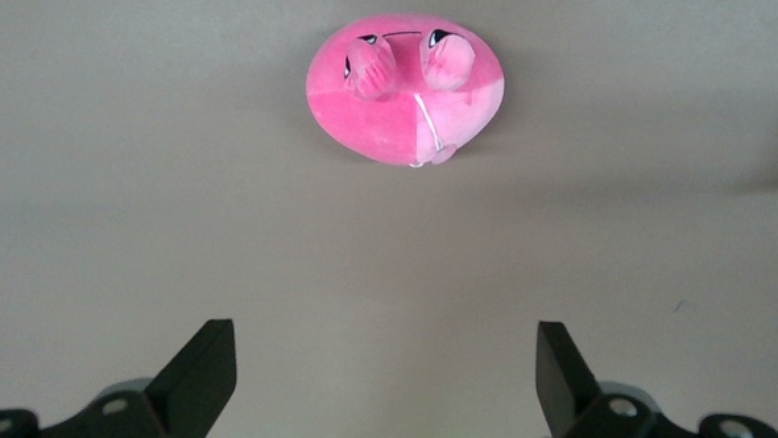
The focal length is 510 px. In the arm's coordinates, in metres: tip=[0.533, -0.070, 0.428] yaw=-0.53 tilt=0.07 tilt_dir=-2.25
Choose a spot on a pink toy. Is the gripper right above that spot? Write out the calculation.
Pink toy: pixel (404, 87)
Spot straight below the gripper: (413, 153)
Gap right in the image ≈ -0.003 m
Gap up in the image ≈ 0.078 m
Image right, in the arm's axes = (cos(yaw), sin(yaw)) = (cos(-0.53), sin(-0.53)) = (0.863, -0.506)
Image up, in the arm's axes = (-sin(yaw), cos(yaw)) = (0.506, 0.863)
Move = gap right · image right + gap up · image up = -0.003 · (0.863, -0.506) + 0.078 · (0.506, 0.863) = (0.037, 0.069) m
New position = tip + move = (0.533, -0.070) + (0.037, 0.069) = (0.570, -0.001) m
Length of the move = √(0.037² + 0.069²) = 0.078 m
Lined up (within 0.02 m)? 0.078 ≥ 0.02, so no
